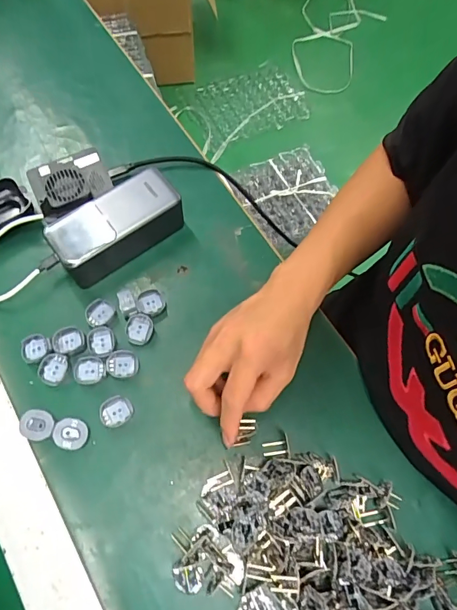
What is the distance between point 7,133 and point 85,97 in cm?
10.0

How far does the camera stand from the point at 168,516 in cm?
35.7

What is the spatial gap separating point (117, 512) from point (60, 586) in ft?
0.217

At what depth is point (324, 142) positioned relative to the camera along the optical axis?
155.0cm

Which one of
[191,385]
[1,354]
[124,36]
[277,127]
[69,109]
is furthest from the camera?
[277,127]

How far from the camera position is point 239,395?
0.328 m

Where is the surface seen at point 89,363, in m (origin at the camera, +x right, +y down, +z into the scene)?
(-0.130, 0.054, 0.392)

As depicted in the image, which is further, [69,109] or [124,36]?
[124,36]

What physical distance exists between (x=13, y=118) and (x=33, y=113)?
0.025 m

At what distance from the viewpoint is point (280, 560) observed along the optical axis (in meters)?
0.332

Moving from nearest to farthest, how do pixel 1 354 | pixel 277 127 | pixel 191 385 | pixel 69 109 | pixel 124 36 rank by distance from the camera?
1. pixel 191 385
2. pixel 1 354
3. pixel 69 109
4. pixel 124 36
5. pixel 277 127

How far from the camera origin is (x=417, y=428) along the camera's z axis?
34.5cm

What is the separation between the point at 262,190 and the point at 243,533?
100.5cm

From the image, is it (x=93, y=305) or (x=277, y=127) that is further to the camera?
(x=277, y=127)

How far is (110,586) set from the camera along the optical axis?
338 millimetres

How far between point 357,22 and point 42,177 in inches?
66.49

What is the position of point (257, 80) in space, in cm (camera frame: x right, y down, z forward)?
(10.2, -79.7, 147.9)

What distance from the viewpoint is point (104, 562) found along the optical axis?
343 millimetres

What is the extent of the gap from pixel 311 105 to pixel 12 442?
147.9 centimetres

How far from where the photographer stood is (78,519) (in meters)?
0.354

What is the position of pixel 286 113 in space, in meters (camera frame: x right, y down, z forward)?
(0.199, -0.663, 1.449)

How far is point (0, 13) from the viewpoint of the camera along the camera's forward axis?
56.2 centimetres

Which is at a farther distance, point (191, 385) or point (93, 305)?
point (93, 305)
